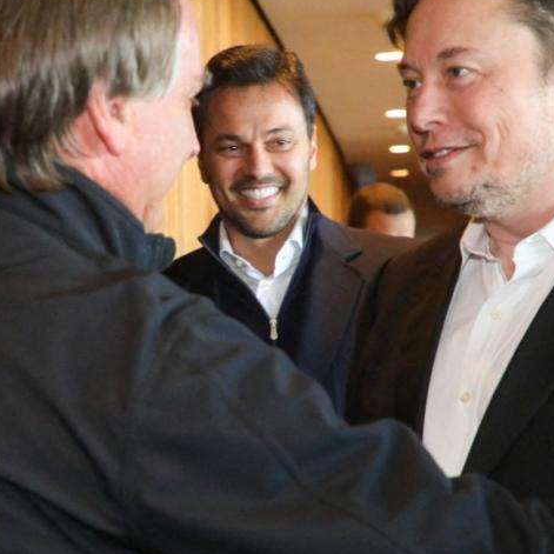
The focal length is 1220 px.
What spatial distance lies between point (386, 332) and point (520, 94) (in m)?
0.45

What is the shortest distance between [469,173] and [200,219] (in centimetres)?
322

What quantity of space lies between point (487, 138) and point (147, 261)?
0.78 metres

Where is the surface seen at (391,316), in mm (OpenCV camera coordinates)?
(190, 67, 2034)

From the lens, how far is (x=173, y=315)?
1.23 meters

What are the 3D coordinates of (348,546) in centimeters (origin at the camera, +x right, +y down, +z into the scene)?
(7, 26, 118)

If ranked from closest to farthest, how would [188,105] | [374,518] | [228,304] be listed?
1. [374,518]
2. [188,105]
3. [228,304]

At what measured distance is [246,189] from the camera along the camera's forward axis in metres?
3.22

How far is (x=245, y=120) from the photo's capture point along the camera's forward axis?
327 cm

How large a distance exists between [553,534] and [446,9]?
108 cm

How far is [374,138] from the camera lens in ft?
37.5

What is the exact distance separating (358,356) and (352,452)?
84cm

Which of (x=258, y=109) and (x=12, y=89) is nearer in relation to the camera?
(x=12, y=89)

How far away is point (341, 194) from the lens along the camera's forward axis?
39.3 feet

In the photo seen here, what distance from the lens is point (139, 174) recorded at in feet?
4.69

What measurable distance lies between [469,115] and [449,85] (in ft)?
0.24

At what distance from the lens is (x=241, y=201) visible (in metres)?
3.22

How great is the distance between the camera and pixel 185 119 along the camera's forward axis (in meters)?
1.47

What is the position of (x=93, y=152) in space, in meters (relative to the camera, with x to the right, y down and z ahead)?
(-0.21, -0.14, 1.39)

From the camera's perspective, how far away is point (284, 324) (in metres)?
3.01

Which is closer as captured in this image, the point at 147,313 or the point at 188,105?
the point at 147,313

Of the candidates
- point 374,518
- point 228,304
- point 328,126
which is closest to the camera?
point 374,518

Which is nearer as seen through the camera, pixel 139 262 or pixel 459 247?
pixel 139 262
